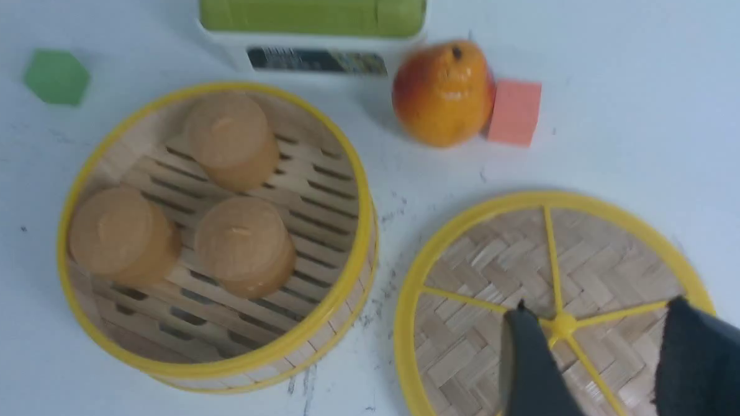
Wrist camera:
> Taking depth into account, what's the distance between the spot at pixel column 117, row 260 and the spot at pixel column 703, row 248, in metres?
0.425 m
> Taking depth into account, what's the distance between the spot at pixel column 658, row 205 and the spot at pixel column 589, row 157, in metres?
0.063 m
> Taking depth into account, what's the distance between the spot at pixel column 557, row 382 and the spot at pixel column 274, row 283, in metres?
0.328 m
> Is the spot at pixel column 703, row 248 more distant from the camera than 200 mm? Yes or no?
Yes
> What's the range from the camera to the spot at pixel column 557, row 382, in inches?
3.3 in
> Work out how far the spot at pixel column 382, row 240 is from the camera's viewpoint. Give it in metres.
0.452 m
